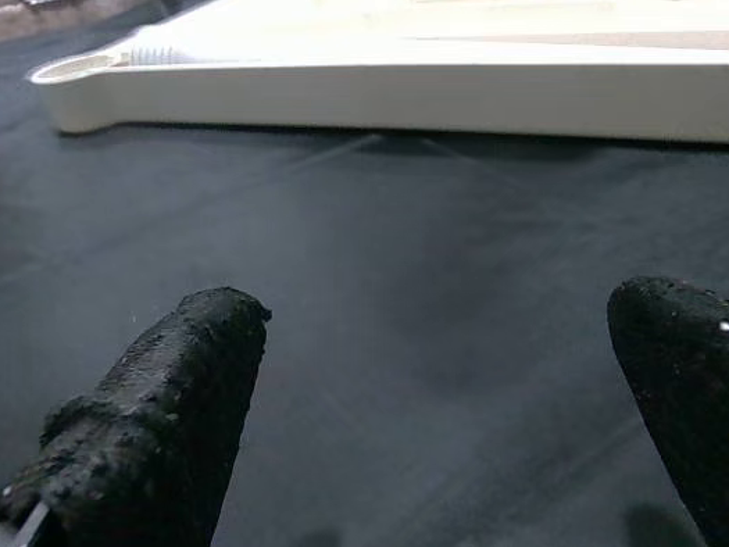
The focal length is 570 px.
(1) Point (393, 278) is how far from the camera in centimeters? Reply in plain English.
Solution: Point (393, 278) is at a depth of 17.3 centimeters.
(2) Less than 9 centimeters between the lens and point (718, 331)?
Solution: yes
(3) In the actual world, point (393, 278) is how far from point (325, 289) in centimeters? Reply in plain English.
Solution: The 3D distance between point (393, 278) and point (325, 289) comes to 2.1 centimeters.
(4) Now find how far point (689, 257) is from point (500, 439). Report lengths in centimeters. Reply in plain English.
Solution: The direct distance between point (500, 439) and point (689, 257) works out to 8.3 centimeters.
